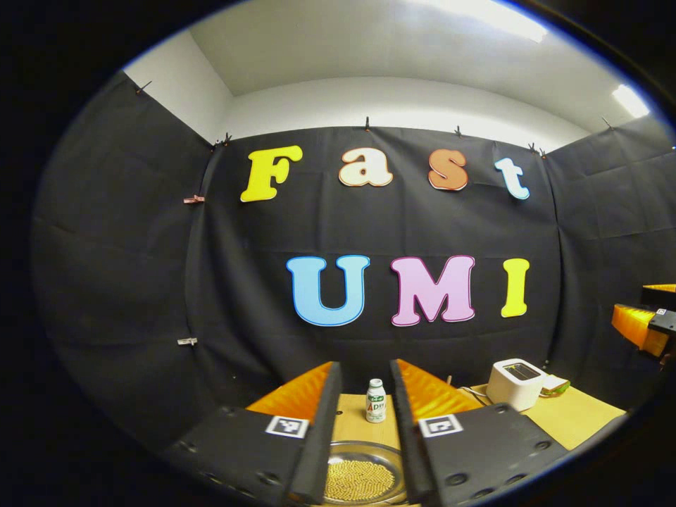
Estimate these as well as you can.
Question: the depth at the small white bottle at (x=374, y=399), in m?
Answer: 0.527 m

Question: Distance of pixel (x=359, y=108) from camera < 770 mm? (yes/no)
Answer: no

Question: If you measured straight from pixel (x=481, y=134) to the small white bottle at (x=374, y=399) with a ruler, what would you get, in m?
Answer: 1.609 m

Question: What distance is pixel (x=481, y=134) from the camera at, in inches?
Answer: 39.4 in

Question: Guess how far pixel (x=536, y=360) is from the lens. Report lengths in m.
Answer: 0.655 m

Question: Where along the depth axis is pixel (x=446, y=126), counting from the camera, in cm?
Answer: 102.6 cm

